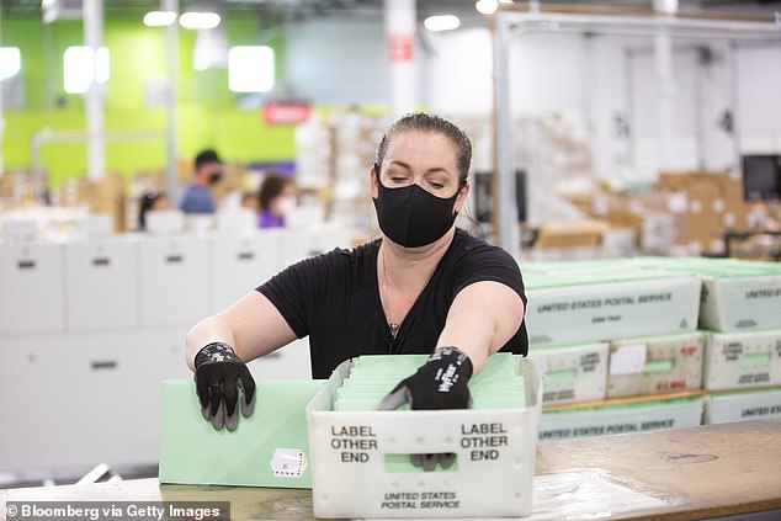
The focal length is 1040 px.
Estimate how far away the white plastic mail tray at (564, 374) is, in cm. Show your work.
Edges: (529, 357), (608, 357)
Real span ~ 26.0 cm
Span in pixels = 608 - 529 = 79 px
Depth = focal length * real span / span in pixels = 1040 * 26.0 / 79 = 342.3 cm
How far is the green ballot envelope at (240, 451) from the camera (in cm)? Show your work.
Edges: (161, 433), (307, 433)
Real span ~ 29.0 cm
Span in pixels = 307 - 161 = 146 px
Depth = focal length * real span / span in pixels = 1040 * 29.0 / 146 = 206.6 cm
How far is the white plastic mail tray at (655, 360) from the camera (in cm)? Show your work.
Edges: (608, 369), (703, 360)
Real span ~ 32.3 cm
Span in pixels = sqrt((703 - 608)**2 + (369 - 360)**2) = 95 px
Depth = focal length * real span / span in pixels = 1040 * 32.3 / 95 = 353.6 cm
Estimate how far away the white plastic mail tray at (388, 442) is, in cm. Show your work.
Edges: (307, 436), (537, 436)
Real span ~ 37.5 cm
Span in pixels = 537 - 307 = 230 px
Depth = focal length * real span / span in pixels = 1040 * 37.5 / 230 = 169.6 cm
